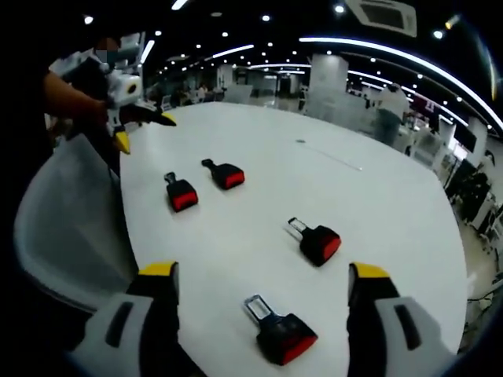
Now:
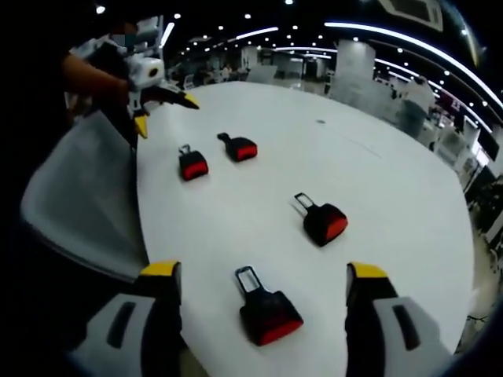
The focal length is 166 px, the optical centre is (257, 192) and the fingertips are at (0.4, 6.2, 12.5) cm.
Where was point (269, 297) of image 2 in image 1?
[282, 320]
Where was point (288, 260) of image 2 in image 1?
[290, 283]
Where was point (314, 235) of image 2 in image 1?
[311, 256]
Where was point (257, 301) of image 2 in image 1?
[271, 326]
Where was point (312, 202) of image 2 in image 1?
[305, 225]
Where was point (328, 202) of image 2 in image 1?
[321, 224]
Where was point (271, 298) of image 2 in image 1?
[284, 321]
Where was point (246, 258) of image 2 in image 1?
[250, 286]
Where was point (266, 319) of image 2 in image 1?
[283, 340]
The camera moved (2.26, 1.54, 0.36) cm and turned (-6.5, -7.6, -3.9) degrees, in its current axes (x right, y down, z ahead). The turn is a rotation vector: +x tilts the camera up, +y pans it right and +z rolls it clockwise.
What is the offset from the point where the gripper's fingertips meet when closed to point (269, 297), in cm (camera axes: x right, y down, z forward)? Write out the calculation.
In image 1: (282, 320)
Lens distortion: too large to triangulate
Depth ≈ 13.3 cm
Right of the camera ≈ 1.2 cm
Down from the camera ≈ 9.8 cm
Offset = (right, down, depth) - fingertips = (1.2, 9.8, 13.3) - (0.4, 6.2, 12.5) = (0.8, 3.6, 0.8) cm
Between the fingers? no
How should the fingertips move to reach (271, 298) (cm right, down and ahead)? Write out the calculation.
In image 1: (284, 321)
Lens distortion: too large to triangulate
Depth ≈ 13.1 cm
Right of the camera ≈ 1.3 cm
Down from the camera ≈ 9.9 cm
Offset = (right, down, depth) - fingertips = (1.3, 9.9, 13.1) - (0.4, 6.2, 12.5) = (0.9, 3.7, 0.6) cm
Between the fingers? no
